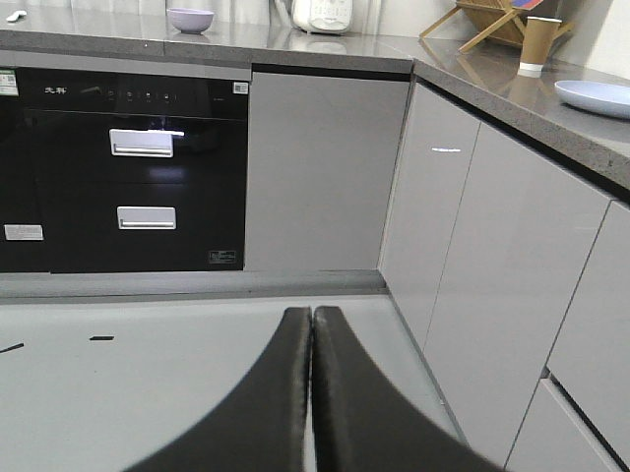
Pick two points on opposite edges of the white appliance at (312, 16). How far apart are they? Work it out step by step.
True size ≈ 21.8 cm
Endpoints: (292, 16), (350, 16)
Size in pixels = 350 - 292 = 58 px
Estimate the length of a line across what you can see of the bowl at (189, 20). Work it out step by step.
True size ≈ 11.7 cm
Endpoints: (168, 18), (210, 23)
Size in pixels = √((210 - 168)² + (23 - 18)²) = 42 px
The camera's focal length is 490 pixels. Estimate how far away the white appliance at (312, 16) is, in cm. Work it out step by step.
Depth = focal length · true size / size in pixels = 490 · 21.8 / 58 = 184.2 cm
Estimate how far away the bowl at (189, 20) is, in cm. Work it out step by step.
Depth = focal length · true size / size in pixels = 490 · 11.7 / 42 = 136.5 cm
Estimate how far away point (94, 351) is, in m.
1.412
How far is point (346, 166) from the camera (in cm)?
153.0
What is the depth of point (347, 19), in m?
1.732
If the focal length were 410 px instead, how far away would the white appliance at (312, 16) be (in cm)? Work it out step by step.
Depth = focal length · true size / size in pixels = 410 · 21.8 / 58 = 154.1 cm
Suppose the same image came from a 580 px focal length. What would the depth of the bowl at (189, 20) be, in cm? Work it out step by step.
Depth = focal length · true size / size in pixels = 580 · 11.7 / 42 = 161.6 cm
